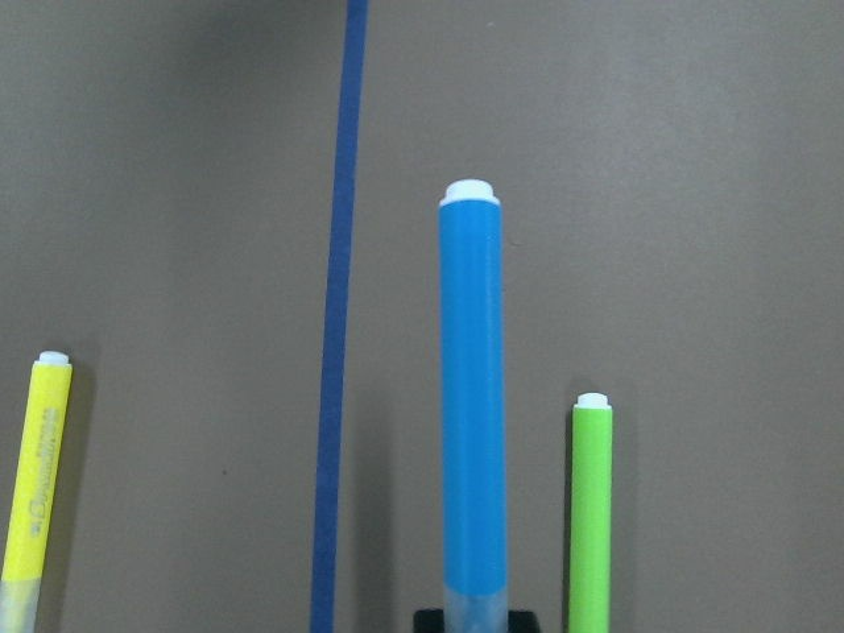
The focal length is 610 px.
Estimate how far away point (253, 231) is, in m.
0.29
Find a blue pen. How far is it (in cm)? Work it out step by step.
Pixel: (470, 210)
Opposite edges: (443, 406), (502, 405)
Span in pixels = √((502 - 443)² + (406 - 405)²) = 59 px
Real span ≈ 1.4 cm
Distance = focal length × real span / span in pixels = 610 × 1.4 / 59 = 14.5 cm
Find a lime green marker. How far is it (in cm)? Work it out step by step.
Pixel: (594, 412)
Opposite edges: (571, 512), (609, 513)
Span in pixels = √((609 - 571)² + (513 - 512)²) = 38 px
Real span ≈ 1.5 cm
Distance = focal length × real span / span in pixels = 610 × 1.5 / 38 = 24.1 cm
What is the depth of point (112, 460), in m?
0.28
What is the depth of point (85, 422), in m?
0.28
